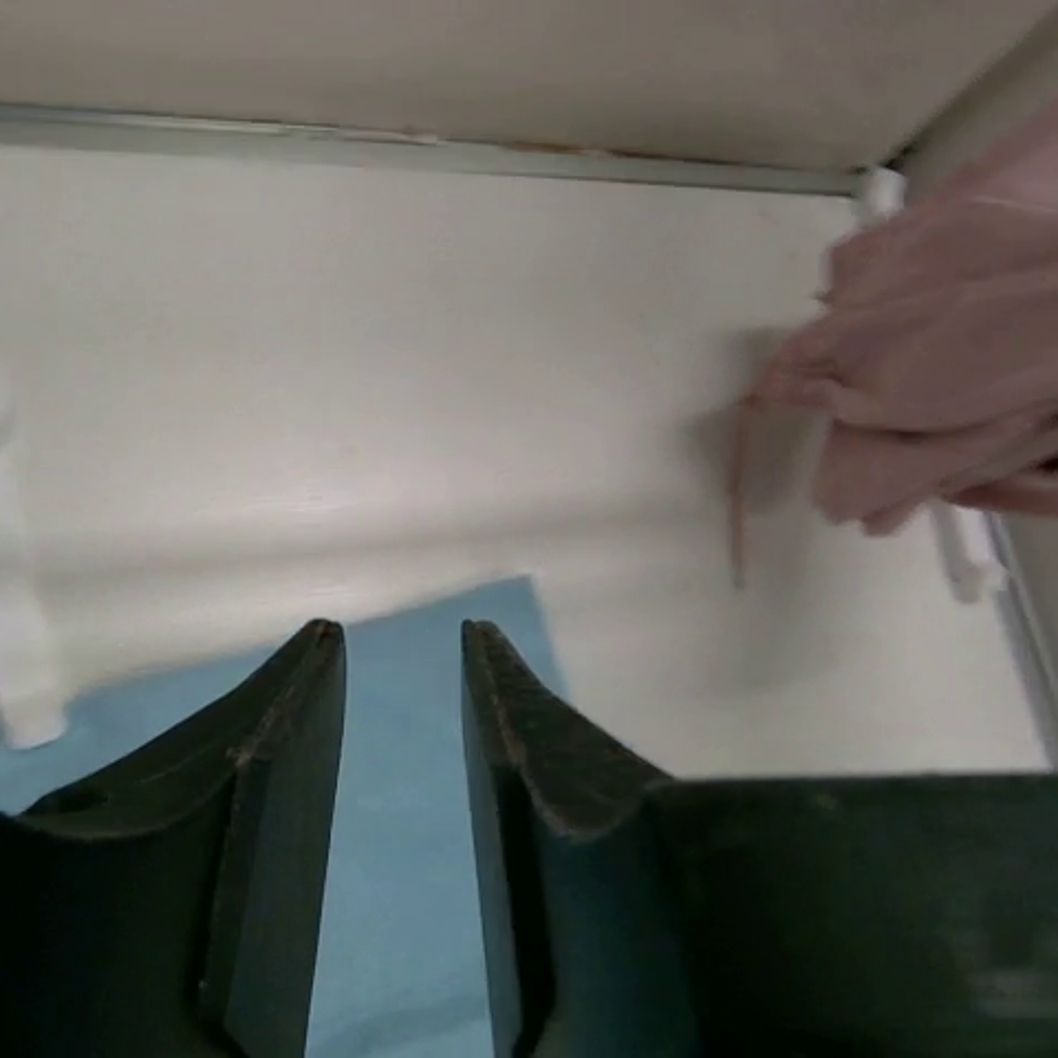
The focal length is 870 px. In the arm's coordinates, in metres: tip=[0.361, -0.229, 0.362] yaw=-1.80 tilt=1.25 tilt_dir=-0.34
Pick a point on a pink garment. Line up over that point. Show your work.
Pink garment: pixel (979, 375)
Going straight down, the gripper lands at: (216, 780)
Gap right in the image ≈ 0.337 m
Gap up in the image ≈ 0.185 m
Image right, in the arm's axes = (cos(yaw), sin(yaw)) = (cos(-1.80), sin(-1.80)) = (-0.227, -0.974)
Image up, in the arm's axes = (-sin(yaw), cos(yaw)) = (0.974, -0.227)
Move = gap right · image right + gap up · image up = 0.337 · (-0.227, -0.974) + 0.185 · (0.974, -0.227) = (0.104, -0.370) m
New position = tip + move = (0.361, -0.229) + (0.104, -0.370) = (0.465, -0.599) m
Distance to move = √(0.104² + (-0.370)²) = 0.384 m
Already lined up (within 0.02 m)? 0.384 ≥ 0.02, so no
